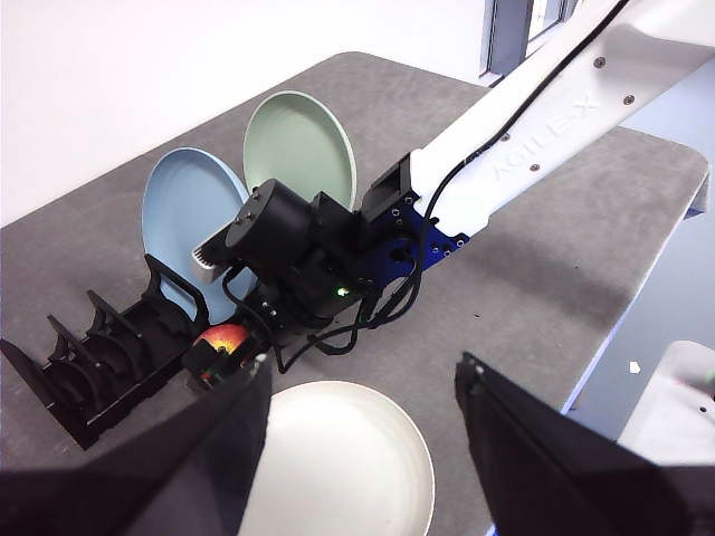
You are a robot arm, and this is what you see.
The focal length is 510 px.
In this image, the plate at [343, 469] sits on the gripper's left.
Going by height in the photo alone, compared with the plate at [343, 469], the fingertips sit higher.
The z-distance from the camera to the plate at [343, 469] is 0.471 m.
